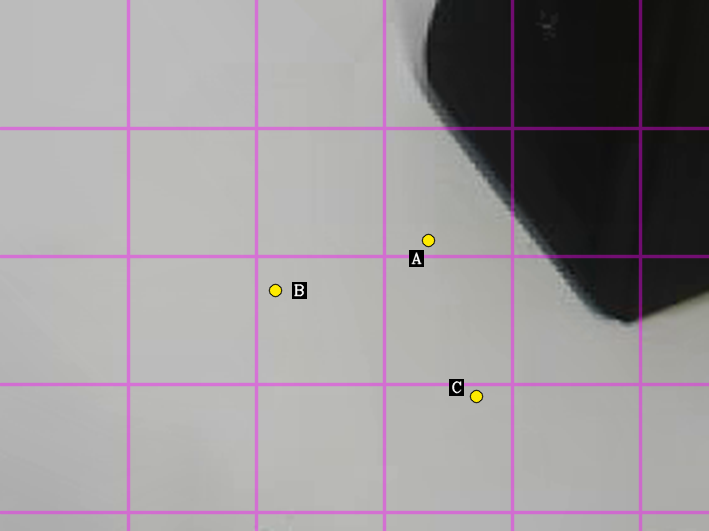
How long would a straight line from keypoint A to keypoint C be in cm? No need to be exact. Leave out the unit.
7
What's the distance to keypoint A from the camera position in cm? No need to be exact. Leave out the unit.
46
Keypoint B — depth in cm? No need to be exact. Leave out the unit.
44
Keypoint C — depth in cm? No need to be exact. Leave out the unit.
42
